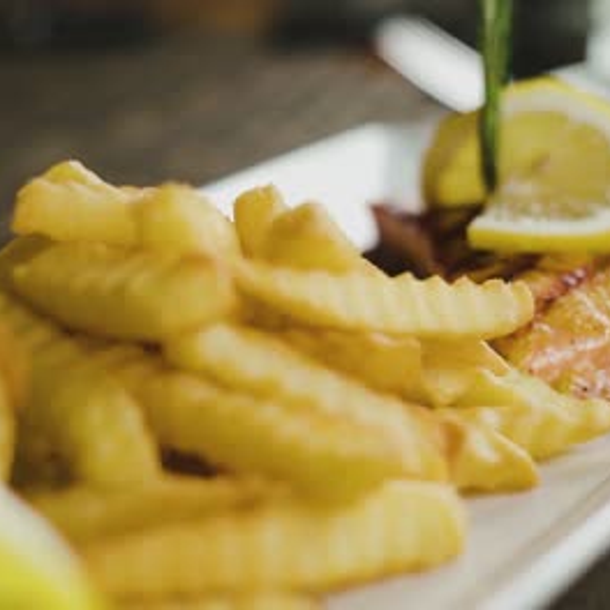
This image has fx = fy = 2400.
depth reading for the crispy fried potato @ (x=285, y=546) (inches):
19
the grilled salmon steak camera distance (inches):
24
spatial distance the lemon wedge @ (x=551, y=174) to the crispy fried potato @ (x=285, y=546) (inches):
9
